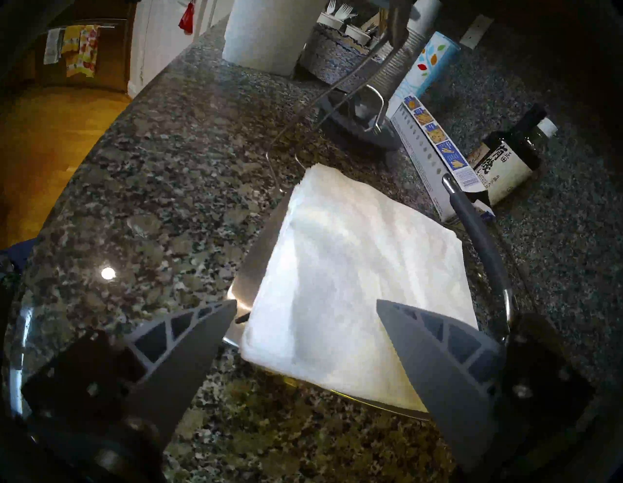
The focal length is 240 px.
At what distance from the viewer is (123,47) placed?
47.93 inches

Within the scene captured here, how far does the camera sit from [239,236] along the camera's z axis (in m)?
0.185

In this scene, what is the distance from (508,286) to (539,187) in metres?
0.278

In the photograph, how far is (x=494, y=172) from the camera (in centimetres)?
33.6

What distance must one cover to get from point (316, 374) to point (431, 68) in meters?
0.590

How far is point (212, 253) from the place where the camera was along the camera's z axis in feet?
0.552

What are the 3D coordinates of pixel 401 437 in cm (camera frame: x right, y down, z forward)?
(6.7, 13.9, 14.3)

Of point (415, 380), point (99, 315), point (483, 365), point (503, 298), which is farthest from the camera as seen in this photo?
point (503, 298)

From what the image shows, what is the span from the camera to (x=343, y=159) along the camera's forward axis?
1.067 ft

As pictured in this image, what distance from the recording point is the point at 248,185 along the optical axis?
222mm

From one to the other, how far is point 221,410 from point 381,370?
3.50 inches

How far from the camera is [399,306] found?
102 mm

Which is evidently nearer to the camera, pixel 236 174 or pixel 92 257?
pixel 92 257

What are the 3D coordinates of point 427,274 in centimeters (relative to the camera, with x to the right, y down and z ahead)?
(9.4, 2.7, 18.0)

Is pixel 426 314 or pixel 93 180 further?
pixel 93 180

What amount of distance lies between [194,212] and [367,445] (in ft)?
0.674

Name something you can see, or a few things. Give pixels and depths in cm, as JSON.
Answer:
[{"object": "long box", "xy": [435, 148], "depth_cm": 36.7}]

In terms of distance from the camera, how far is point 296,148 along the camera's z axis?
293 millimetres
